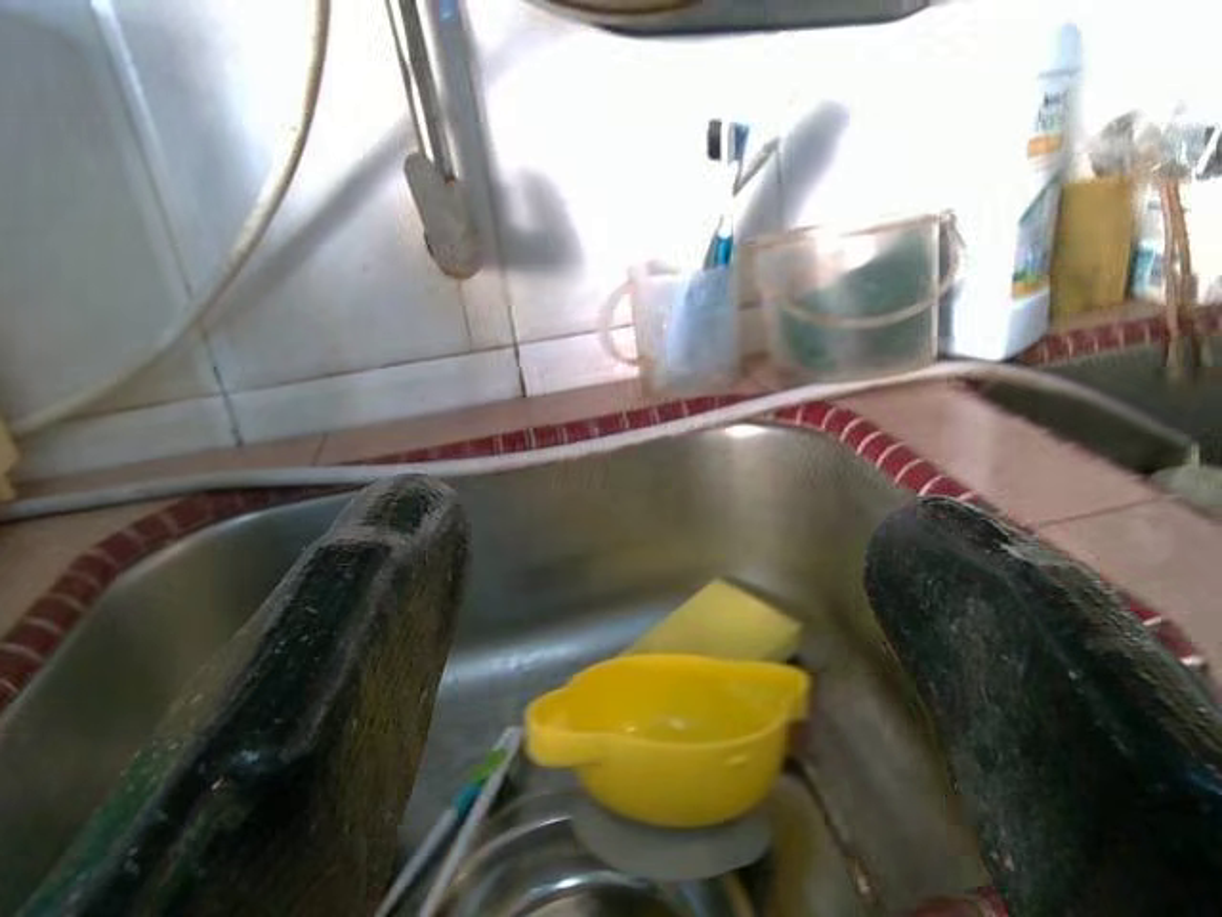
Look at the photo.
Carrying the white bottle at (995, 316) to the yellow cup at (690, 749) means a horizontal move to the left in the frame.
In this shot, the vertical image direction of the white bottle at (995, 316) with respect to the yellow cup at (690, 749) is up.
